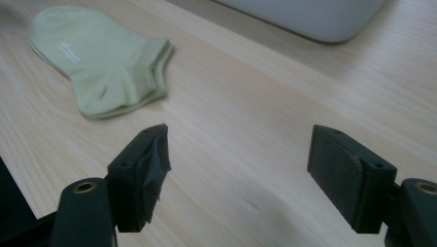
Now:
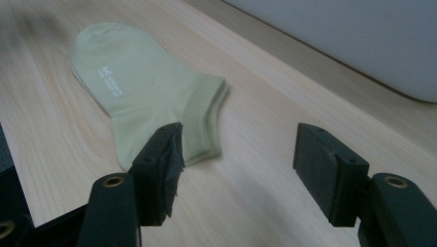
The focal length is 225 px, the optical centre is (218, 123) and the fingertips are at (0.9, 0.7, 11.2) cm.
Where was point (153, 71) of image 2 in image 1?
[107, 41]
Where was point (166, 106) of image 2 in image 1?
[119, 65]
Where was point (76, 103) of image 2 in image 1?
[38, 72]
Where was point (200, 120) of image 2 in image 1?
[146, 68]
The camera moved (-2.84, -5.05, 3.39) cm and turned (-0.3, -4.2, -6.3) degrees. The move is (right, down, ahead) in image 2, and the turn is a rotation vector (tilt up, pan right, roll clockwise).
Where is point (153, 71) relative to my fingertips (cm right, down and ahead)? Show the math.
Match in image 1: (107, 41)
Lens distortion: small
With the camera's turn undone = (107, 41) rotated by (0.3, 4.2, 6.3) degrees = (136, 32)
Parallax in y = 32 - 71 = -39 px
Pixels from centre = 32 - 123 = -91 px
Depth = (focal length * move down - pixels from centre * move ahead) / parallax = (225 * (-5.05) - (-91) * 3.39) / (-39) = (-1136.25 - (-308.49)) / (-39) = -827.76 / (-39) = 21.2 cm
Right of the camera = (x - centre x) * depth / focal length = (153 - 218) * 21.2 / 225 = -6.1 cm
Down from the camera = (y - centre y) * depth / focal length = (71 - 123) * 21.2 / 225 = -4.9 cm
Offset = (right, down, depth) - fingertips = (-6.1, -4.9, 21.2) - (0.9, 0.7, 11.2) = (-7.0, -5.6, 10.0) cm
Would closing now pinch that exact spot? no
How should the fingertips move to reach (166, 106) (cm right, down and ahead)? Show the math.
Match in image 1: (119, 65)
Lens distortion: small
With the camera's turn undone = (119, 65) rotated by (0.3, 4.2, 6.3) degrees = (145, 56)
Parallax in y = 56 - 106 = -50 px
Pixels from centre = 56 - 123 = -67 px
Depth = (focal length * move down - pixels from centre * move ahead) / parallax = (225 * (-5.05) - (-67) * 3.39) / (-50) = (-1136.25 - (-227.13)) / (-50) = -909.12 / (-50) = 18.2 cm
Right of the camera = (x - centre x) * depth / focal length = (166 - 218) * 18.2 / 225 = -4.2 cm
Down from the camera = (y - centre y) * depth / focal length = (106 - 123) * 18.2 / 225 = -1.4 cm
Offset = (right, down, depth) - fingertips = (-4.2, -1.4, 18.2) - (0.9, 0.7, 11.2) = (-5.1, -2.1, 7.0) cm
Would closing now pinch that exact spot? no
